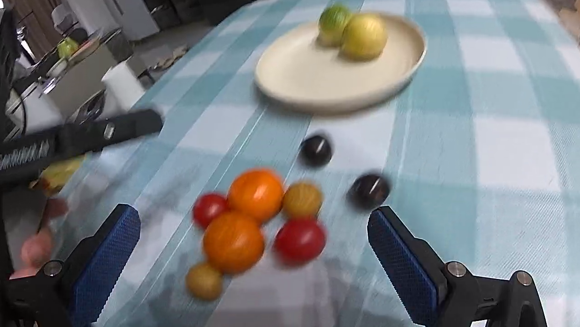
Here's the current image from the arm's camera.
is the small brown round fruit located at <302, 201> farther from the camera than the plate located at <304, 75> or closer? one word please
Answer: Closer
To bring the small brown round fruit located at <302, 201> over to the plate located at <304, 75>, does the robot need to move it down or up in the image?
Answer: Up
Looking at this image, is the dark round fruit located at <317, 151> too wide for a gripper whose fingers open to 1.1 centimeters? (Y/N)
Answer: Y
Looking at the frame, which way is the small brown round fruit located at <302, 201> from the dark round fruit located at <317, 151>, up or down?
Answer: Down
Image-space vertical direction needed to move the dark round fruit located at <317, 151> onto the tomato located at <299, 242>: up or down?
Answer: Down
